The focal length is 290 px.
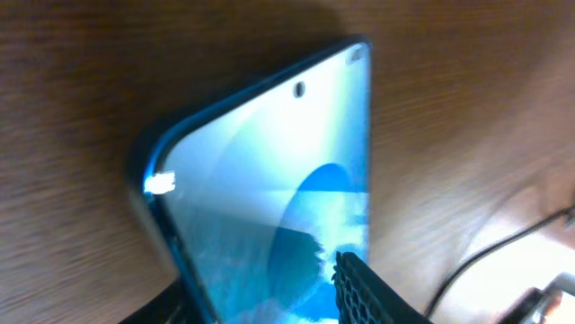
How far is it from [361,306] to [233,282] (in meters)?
0.037

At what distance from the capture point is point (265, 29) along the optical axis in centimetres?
7.6

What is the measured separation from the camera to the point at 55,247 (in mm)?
70

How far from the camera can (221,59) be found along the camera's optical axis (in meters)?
0.073

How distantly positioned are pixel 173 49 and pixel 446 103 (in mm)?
119

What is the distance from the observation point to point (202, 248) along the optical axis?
0.250 ft

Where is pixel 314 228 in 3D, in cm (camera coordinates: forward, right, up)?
(10.0, 0.9, -2.2)

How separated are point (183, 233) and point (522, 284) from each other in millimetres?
540

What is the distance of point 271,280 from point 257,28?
0.076 meters

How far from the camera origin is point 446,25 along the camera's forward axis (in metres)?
0.112

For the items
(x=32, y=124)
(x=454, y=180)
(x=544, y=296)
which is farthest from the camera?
(x=544, y=296)

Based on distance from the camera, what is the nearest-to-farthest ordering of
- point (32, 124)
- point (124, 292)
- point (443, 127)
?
point (32, 124) < point (124, 292) < point (443, 127)

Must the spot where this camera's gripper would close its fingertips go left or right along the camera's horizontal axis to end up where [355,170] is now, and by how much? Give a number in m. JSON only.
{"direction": "right", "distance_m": 0.024}

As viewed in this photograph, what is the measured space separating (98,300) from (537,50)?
230 millimetres

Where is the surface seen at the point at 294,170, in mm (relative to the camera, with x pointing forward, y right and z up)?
(85, 2, -2)

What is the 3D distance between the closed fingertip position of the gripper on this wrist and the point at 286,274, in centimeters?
0.5

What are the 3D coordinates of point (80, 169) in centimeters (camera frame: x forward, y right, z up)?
(6.6, -4.7, -0.2)

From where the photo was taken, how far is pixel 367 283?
7.0 centimetres

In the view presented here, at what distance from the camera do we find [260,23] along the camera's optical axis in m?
0.074

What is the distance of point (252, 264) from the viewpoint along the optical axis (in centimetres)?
8.8

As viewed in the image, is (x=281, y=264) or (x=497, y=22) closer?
(x=281, y=264)

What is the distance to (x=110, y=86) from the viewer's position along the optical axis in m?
0.063

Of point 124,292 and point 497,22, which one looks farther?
point 497,22

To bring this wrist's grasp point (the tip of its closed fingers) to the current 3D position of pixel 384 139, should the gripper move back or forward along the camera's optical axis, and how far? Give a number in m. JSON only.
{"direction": "forward", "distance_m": 0.024}

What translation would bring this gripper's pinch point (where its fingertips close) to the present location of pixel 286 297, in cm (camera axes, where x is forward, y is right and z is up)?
(0.6, 0.0, -1.3)

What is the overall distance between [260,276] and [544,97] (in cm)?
21.8
